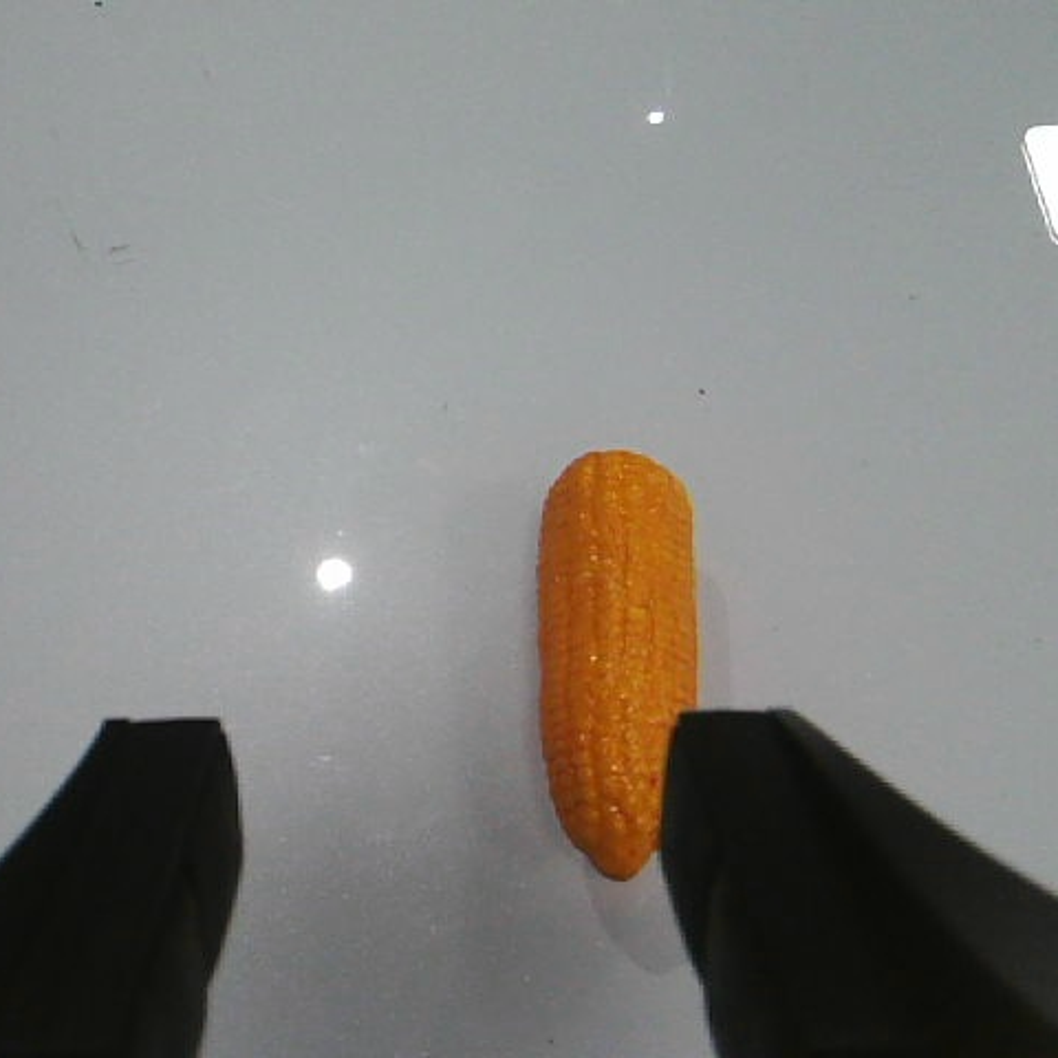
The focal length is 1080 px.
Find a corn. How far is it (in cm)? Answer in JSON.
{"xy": [618, 640], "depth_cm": 31.7}
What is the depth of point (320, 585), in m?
0.391
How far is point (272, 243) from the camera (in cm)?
49.7
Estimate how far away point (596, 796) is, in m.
0.301
